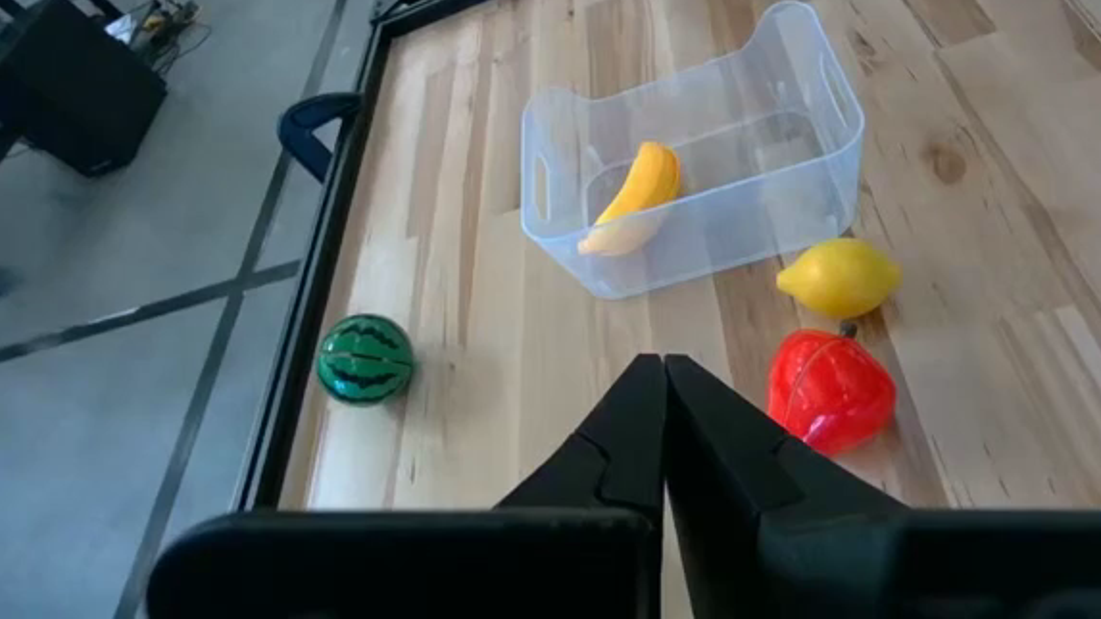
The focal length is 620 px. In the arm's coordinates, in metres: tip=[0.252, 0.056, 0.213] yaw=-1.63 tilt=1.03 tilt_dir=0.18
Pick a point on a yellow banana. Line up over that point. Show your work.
Yellow banana: at (652, 183)
Going straight down, the gripper lands at: (825, 598)
Offset right in the image ≈ -0.059 m
Offset up in the image ≈ 0.243 m
Image right, in the arm's axes = (cos(yaw), sin(yaw)) = (cos(-1.63), sin(-1.63)) = (-0.059, -0.998)
Image up, in the arm's axes = (-sin(yaw), cos(yaw)) = (0.998, -0.059)
Move = offset right * image right + offset up * image up = -0.059 * (-0.059, -0.998) + 0.243 * (0.998, -0.059) = (0.246, 0.045) m
New position = tip + move = (0.252, 0.056) + (0.246, 0.045) = (0.498, 0.101) m
Length of the move = sqrt(0.246^2 + 0.045^2) = 0.250 m
Lined up already (within 0.02 m)? 0.250 >= 0.02, so no
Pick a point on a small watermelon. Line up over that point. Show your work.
Small watermelon: at (366, 360)
Going straight down, the gripper lands at: (825, 598)
Offset right in the image ≈ -0.254 m
Offset up in the image ≈ 0.144 m
Image right, in the arm's axes = (cos(yaw), sin(yaw)) = (cos(-1.63), sin(-1.63)) = (-0.059, -0.998)
Image up, in the arm's axes = (-sin(yaw), cos(yaw)) = (0.998, -0.059)
Move = offset right * image right + offset up * image up = -0.254 * (-0.059, -0.998) + 0.144 * (0.998, -0.059) = (0.159, 0.245) m
New position = tip + move = (0.252, 0.056) + (0.159, 0.245) = (0.411, 0.301) m
Length of the move = sqrt(0.159^2 + 0.245^2) = 0.292 m
Lined up already (within 0.02 m)? 0.292 >= 0.02, so no
